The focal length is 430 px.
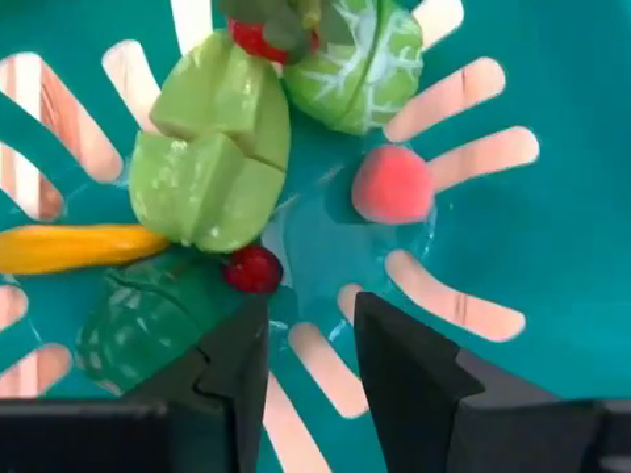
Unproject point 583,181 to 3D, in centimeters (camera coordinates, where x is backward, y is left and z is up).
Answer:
(-14.4, -8.6, 1.8)

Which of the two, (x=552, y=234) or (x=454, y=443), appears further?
(x=552, y=234)

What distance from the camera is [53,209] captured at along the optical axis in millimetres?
153

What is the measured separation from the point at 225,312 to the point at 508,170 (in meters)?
0.118

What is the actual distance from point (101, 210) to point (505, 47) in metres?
0.153

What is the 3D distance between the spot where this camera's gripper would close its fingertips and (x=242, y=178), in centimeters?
5.0

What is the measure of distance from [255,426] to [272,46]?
98mm

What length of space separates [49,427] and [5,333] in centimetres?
15.0

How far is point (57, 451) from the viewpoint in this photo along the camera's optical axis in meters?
0.034

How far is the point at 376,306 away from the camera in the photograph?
97mm

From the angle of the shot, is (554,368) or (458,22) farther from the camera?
(458,22)

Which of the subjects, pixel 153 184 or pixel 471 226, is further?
pixel 471 226

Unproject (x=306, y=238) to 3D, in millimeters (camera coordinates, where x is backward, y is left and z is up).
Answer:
(-180, 4, -1)

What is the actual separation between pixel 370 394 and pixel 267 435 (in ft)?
0.280

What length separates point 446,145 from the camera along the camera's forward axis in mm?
183

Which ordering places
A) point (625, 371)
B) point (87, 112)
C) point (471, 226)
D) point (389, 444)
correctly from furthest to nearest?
1. point (471, 226)
2. point (87, 112)
3. point (625, 371)
4. point (389, 444)

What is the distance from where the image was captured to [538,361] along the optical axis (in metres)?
0.129

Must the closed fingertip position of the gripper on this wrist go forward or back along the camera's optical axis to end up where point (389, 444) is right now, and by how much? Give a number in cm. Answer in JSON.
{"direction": "back", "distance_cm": 2.6}

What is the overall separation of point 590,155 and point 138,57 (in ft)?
0.529

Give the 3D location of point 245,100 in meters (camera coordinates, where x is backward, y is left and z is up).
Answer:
(-0.130, 0.022, 0.042)

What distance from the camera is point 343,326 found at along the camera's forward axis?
0.184m

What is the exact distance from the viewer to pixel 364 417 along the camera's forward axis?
0.167 metres

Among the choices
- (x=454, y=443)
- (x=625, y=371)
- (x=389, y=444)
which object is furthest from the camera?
(x=625, y=371)

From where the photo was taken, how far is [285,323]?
178 mm

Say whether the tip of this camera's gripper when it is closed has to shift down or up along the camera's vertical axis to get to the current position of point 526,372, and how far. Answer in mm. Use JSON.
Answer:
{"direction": "down", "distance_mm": 20}

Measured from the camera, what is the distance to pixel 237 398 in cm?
6.1

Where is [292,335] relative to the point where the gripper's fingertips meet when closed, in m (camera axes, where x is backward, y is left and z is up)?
(-0.069, 0.011, -0.022)
